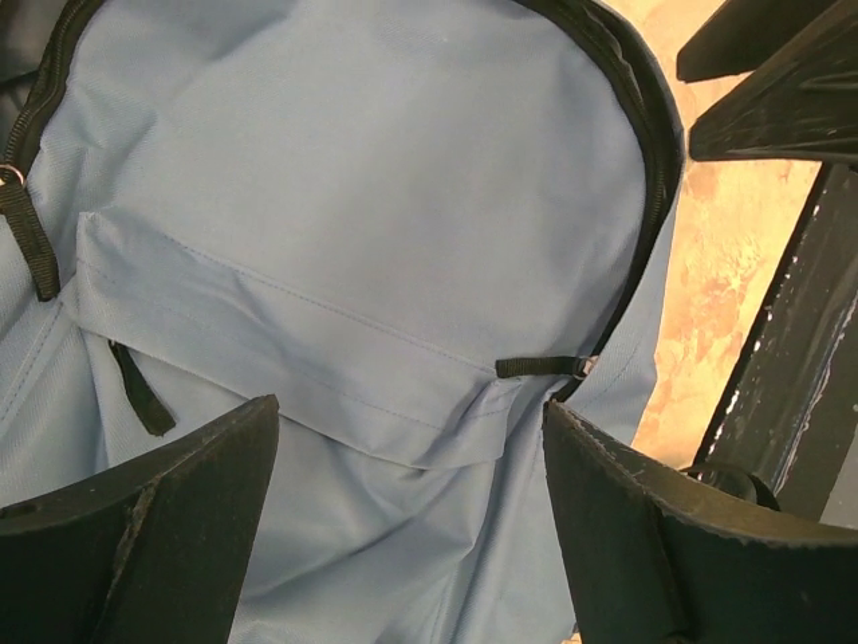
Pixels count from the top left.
How far away is the blue fabric located at (331, 207) from the hand's fingertips, in centimetres? Reply in plain English. My estimate: 14.9 centimeters.
Is the black pull strap located at (150, 409) left or right of the robot hand? Reply in plain English. left
If we only count the gripper's forward direction, how far is the zipper located at (48, 87) from the fingertips, in centimetres? Reply in plain English. About 13.6 centimeters along the axis.
What distance is the black pull strap located at (150, 409) from the camera at, in centimetres? Reply in plain English. It's roughly 21.7 centimeters from the lens.
sideways offset the zipper located at (48, 87) vs gripper
[centimetres] Reply in plain English. 15.1 centimeters to the left, roughly.
